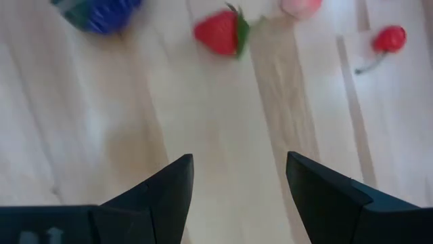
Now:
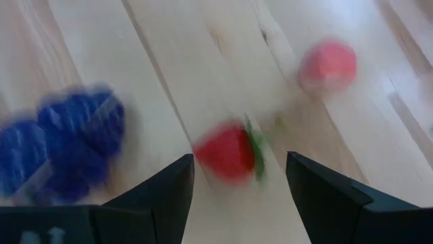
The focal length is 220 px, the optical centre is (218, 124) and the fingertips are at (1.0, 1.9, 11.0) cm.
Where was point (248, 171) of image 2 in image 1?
[231, 51]
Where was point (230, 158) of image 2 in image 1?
[220, 42]
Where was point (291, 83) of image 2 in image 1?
[275, 4]
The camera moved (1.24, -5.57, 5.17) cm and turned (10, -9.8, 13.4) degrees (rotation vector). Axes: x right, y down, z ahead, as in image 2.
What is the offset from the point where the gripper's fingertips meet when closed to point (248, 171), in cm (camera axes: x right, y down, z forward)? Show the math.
Same point in image 1: (231, 51)
Lens distortion: small
With the camera's turn undone = (231, 51) rotated by (-10, 9.8, -13.4) degrees = (255, 85)
Parallax in y = 85 - 171 = -86 px
Pixels from centre = 85 - 124 = -39 px
Depth = (focal length * move down - pixels from centre * move ahead) / parallax = (220 * (-5.57) - (-39) * 5.17) / (-86) = (-1225.4 - (-201.63)) / (-86) = -1023.77 / (-86) = 11.9 cm
Right of the camera = (x - centre x) * depth / focal length = (248 - 218) * 11.9 / 220 = 1.6 cm
Down from the camera = (y - centre y) * depth / focal length = (171 - 124) * 11.9 / 220 = 2.5 cm
From the fingertips = (right, down, depth) - fingertips = (1.6, 2.5, 11.9) - (1.0, 1.9, 11.0) = (0.6, 0.6, 0.9) cm
Between the fingers? maybe
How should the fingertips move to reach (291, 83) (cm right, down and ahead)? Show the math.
Same point in image 1: (275, 4)
Lens distortion: small
With the camera's turn undone = (275, 4) rotated by (-10, 9.8, -13.4) degrees = (286, 32)
Parallax in y = 32 - 83 = -51 px
Pixels from centre = 32 - 124 = -92 px
Depth = (focal length * move down - pixels from centre * move ahead) / parallax = (220 * (-5.57) - (-92) * 5.17) / (-51) = (-1225.4 - (-475.64)) / (-51) = -749.76 / (-51) = 14.7 cm
Right of the camera = (x - centre x) * depth / focal length = (291 - 218) * 14.7 / 220 = 4.9 cm
Down from the camera = (y - centre y) * depth / focal length = (83 - 124) * 14.7 / 220 = -2.7 cm
From the fingertips = (right, down, depth) - fingertips = (4.9, -2.7, 14.7) - (1.0, 1.9, 11.0) = (3.9, -4.6, 3.7) cm
Between the fingers? no
